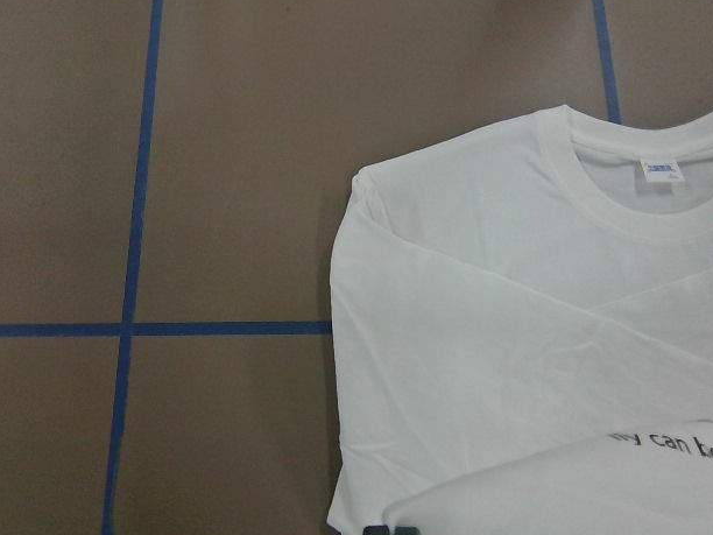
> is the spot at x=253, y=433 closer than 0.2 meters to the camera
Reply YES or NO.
NO
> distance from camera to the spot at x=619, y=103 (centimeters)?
46 centimeters
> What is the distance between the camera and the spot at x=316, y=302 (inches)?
17 inches
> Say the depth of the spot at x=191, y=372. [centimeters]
42 centimeters
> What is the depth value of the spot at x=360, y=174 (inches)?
18 inches
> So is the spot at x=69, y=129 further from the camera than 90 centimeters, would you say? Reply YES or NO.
NO
